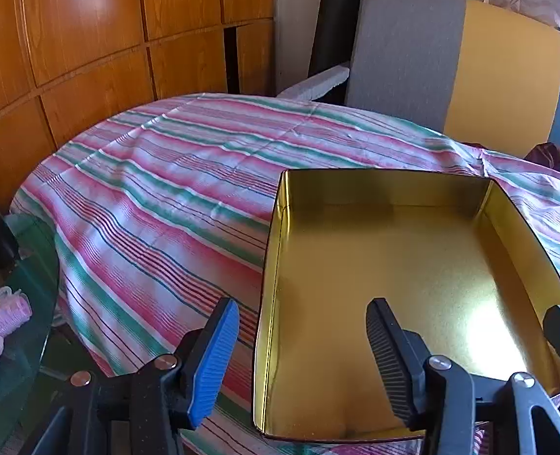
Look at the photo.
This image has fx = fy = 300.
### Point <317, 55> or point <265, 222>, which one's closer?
Point <265, 222>

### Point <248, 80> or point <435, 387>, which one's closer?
Point <435, 387>

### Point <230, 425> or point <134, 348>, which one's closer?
Point <230, 425>

